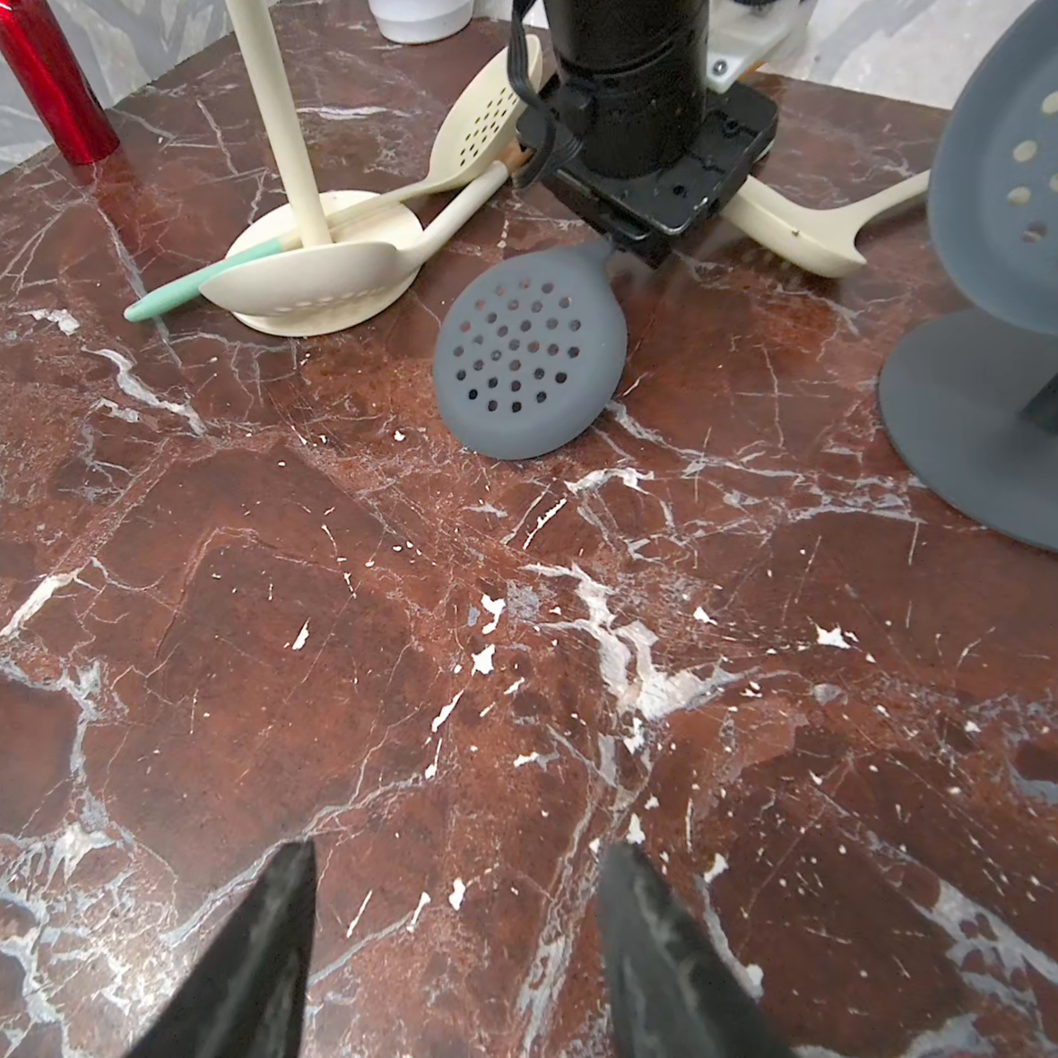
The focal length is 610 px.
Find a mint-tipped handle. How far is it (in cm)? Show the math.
Pixel: (182, 290)
Edge pixels: (125, 318), (282, 240)
Size in the image = √((282 − 125)² + (318 − 240)²) = 175 px
True size ≈ 11.1 cm
Distance from the camera = focal length × true size / size in the image = 610 × 11.1 / 175 = 38.7 cm
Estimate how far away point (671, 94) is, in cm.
23.6
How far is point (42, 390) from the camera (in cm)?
37.9
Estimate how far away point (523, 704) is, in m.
0.25
